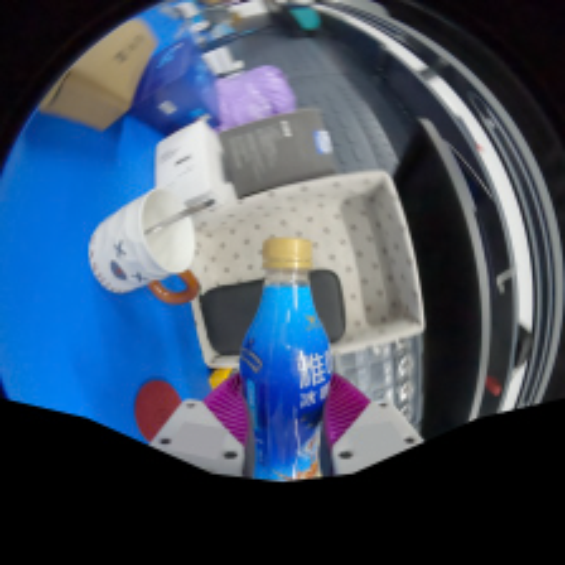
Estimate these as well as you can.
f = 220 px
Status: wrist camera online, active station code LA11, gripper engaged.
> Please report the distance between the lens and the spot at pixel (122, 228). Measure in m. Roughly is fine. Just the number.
0.14
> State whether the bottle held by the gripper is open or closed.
The bottle is closed.
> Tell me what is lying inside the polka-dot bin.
A dark, rounded rectangular object is lying in the polka-dot bin.
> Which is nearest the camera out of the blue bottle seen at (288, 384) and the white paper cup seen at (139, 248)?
blue bottle
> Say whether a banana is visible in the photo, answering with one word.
No
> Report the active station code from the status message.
Station code LA11
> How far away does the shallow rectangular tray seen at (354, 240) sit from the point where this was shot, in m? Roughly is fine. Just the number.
0.36
